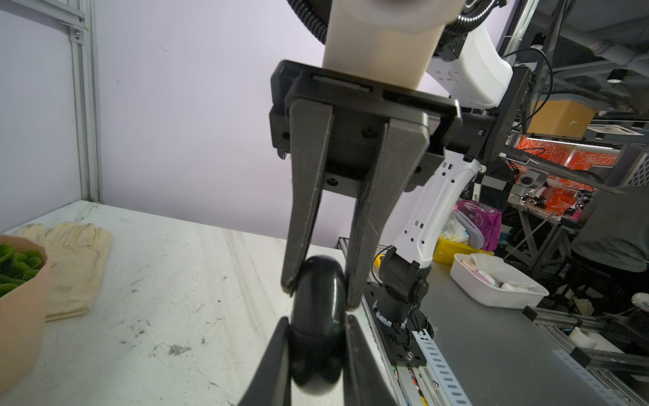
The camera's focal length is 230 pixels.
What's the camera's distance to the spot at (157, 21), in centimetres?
53.0
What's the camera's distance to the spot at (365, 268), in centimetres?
9.7
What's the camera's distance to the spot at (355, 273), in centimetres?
9.6
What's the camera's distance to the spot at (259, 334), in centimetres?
37.9
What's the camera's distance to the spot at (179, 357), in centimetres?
31.6
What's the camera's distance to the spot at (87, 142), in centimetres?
57.7
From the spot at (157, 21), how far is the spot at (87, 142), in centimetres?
33.2
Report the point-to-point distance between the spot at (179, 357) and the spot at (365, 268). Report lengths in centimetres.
35.3
